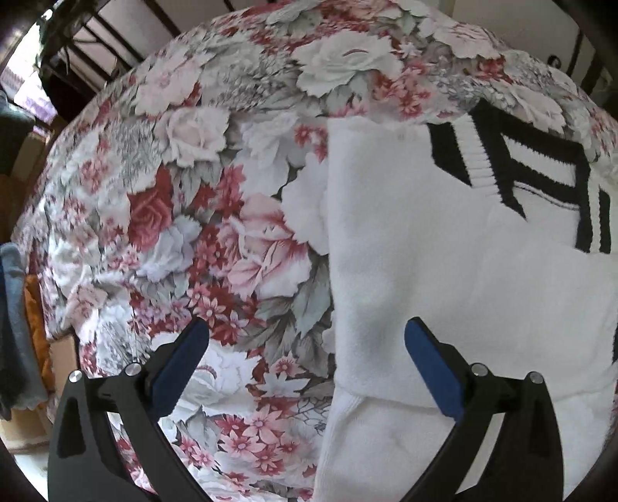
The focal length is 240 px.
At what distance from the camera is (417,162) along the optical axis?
0.133 m

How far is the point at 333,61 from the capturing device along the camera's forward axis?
156 millimetres

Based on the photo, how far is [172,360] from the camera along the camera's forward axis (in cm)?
7.1

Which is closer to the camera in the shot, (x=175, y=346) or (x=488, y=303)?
(x=175, y=346)

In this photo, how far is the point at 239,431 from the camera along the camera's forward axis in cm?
12.2

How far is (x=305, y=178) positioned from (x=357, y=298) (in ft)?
0.265

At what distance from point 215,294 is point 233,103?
166mm

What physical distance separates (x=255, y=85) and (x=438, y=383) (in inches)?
9.67

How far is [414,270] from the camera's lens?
0.125 metres

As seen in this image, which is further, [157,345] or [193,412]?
[157,345]

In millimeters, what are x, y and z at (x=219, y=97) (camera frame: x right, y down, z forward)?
(-80, -146, 175)

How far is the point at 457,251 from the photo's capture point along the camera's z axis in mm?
122

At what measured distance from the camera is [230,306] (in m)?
0.150

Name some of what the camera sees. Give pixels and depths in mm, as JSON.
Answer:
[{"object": "floral bed", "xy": [185, 216], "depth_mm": 169}, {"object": "white sweater", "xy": [444, 270], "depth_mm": 121}]

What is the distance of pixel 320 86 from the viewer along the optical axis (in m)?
0.162

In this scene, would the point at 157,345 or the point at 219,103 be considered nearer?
the point at 157,345

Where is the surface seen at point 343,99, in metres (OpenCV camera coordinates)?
(0.030, -0.120, 0.155)

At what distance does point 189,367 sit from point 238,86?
0.222 m
